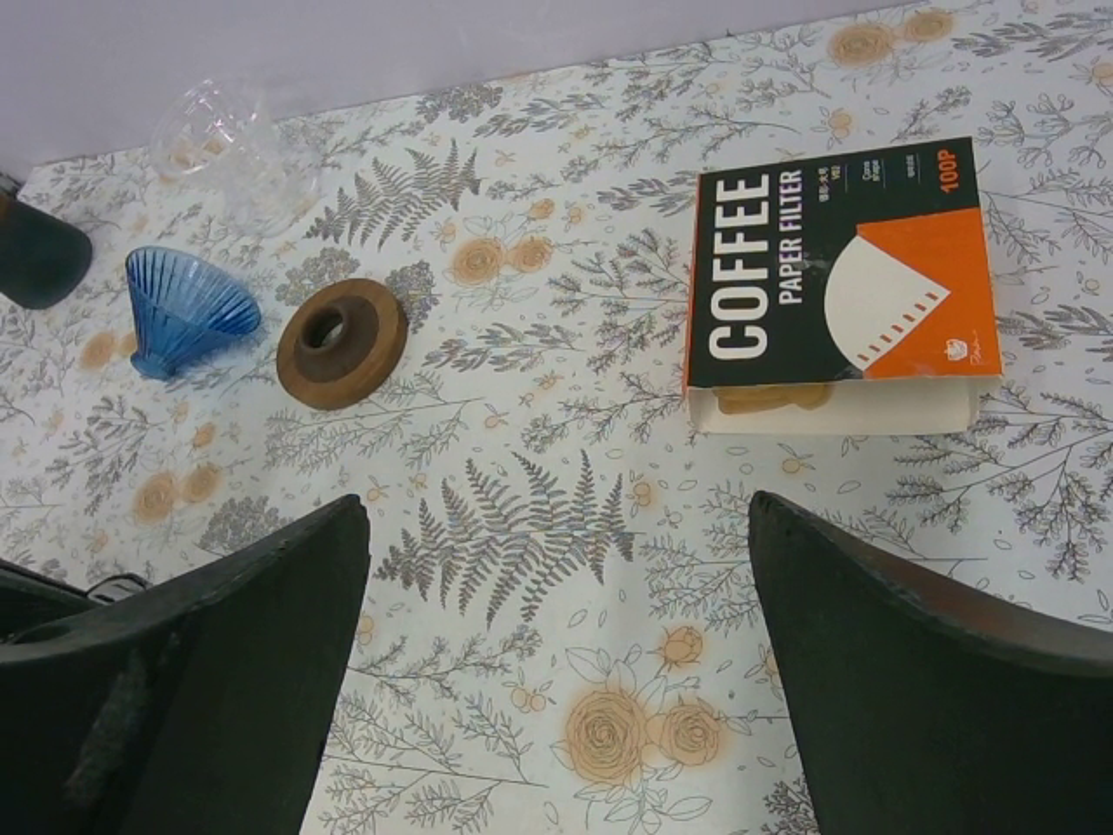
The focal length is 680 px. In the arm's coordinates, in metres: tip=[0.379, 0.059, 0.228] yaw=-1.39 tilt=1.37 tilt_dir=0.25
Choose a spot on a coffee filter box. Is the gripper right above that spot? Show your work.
Coffee filter box: at (840, 305)
Spot straight below the gripper: (706, 661)
Offset right in the picture: about 0.087 m
Offset up in the picture: about 0.145 m
Picture right, in the arm's axes = (cos(yaw), sin(yaw)) = (cos(-1.39), sin(-1.39)) = (0.180, -0.984)
Picture up, in the arm's axes = (-sin(yaw), cos(yaw)) = (0.984, 0.180)
Move = offset right * picture right + offset up * picture up = 0.087 * (0.180, -0.984) + 0.145 * (0.984, 0.180) = (0.158, -0.060) m
Target = tip + move = (0.379, 0.059) + (0.158, -0.060) = (0.537, -0.001) m
Length of the move = sqrt(0.158^2 + (-0.060)^2) = 0.169 m
Lined up (within 0.02 m)? 0.169 >= 0.02, so no
